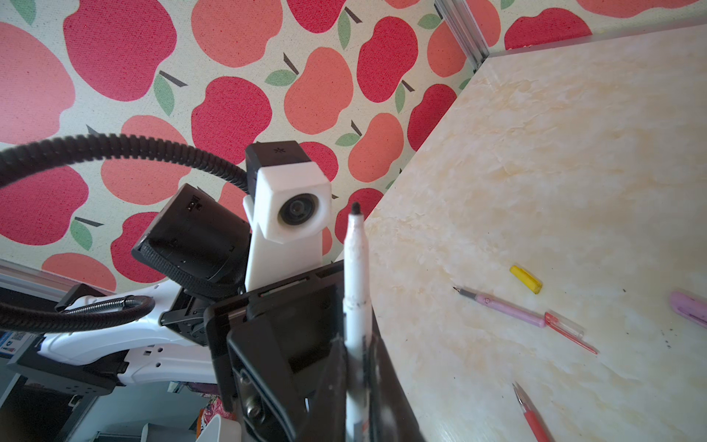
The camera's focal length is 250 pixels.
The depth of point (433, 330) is 39 centimeters.
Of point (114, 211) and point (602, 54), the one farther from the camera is point (114, 211).
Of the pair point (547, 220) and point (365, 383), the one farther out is point (547, 220).
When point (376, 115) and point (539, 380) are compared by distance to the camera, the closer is point (539, 380).
